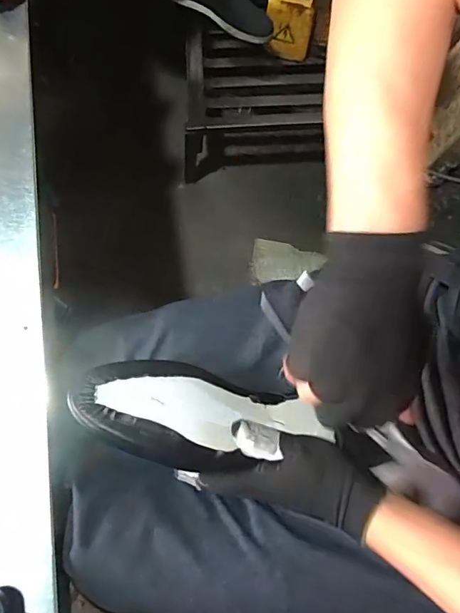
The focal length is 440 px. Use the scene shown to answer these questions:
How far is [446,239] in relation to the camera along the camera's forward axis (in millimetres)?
1248

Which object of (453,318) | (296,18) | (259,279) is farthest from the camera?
(296,18)

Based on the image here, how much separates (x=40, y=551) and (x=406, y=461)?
1.012ft

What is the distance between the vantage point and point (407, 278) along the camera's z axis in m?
0.261

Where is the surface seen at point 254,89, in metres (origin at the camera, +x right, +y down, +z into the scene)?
(0.055, -0.523, 1.017)

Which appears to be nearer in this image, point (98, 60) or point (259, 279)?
point (259, 279)

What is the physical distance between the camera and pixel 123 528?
392 millimetres

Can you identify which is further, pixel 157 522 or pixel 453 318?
pixel 453 318

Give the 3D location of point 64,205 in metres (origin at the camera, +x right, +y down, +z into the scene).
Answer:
(-0.490, -0.301, 1.224)

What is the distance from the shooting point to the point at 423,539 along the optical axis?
0.371 meters

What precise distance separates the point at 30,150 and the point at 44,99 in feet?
3.003

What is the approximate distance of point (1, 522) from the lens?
1.260ft

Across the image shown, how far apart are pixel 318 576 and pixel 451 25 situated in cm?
42.8

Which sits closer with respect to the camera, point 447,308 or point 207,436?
point 207,436

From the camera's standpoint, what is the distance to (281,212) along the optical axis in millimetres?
1205

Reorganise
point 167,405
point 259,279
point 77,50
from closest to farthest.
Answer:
point 167,405 → point 259,279 → point 77,50

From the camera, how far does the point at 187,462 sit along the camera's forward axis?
379 mm

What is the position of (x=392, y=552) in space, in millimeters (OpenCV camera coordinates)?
(125, 191, 384)

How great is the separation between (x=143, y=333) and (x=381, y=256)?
269mm

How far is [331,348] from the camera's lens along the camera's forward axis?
28.2 cm

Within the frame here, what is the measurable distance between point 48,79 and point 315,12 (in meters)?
0.762

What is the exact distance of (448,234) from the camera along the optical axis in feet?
4.080

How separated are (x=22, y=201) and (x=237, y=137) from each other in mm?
883
